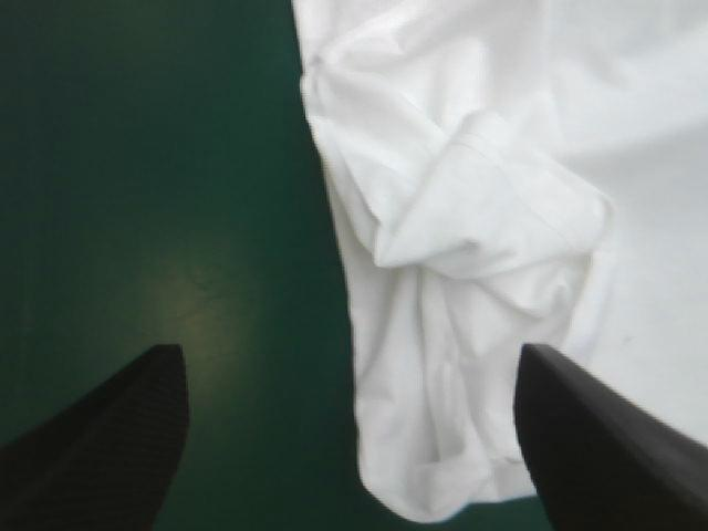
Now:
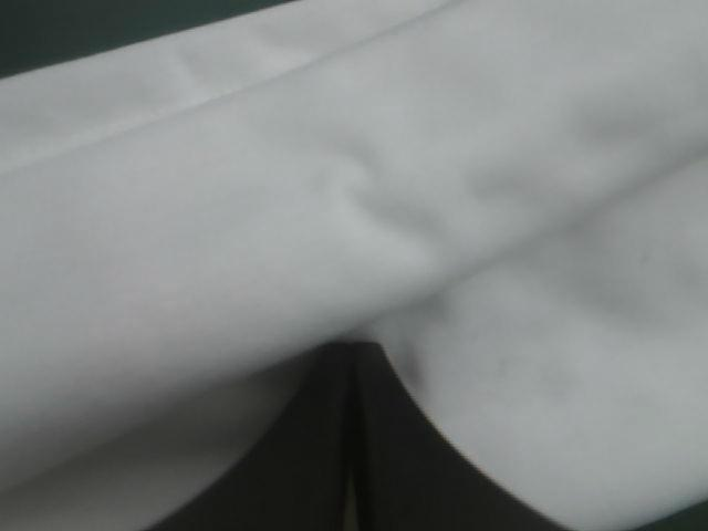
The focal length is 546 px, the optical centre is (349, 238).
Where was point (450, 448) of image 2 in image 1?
on the gripper
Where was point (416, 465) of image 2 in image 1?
on the gripper
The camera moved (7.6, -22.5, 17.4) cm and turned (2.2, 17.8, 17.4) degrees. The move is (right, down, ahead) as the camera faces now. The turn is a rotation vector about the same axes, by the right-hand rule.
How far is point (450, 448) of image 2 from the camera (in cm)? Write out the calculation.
Match in image 1: it moves with the camera, so can't triangulate
Depth ≈ 7.8 cm
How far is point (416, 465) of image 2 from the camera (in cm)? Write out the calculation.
Match in image 1: it moves with the camera, so can't triangulate
Depth ≈ 7.3 cm
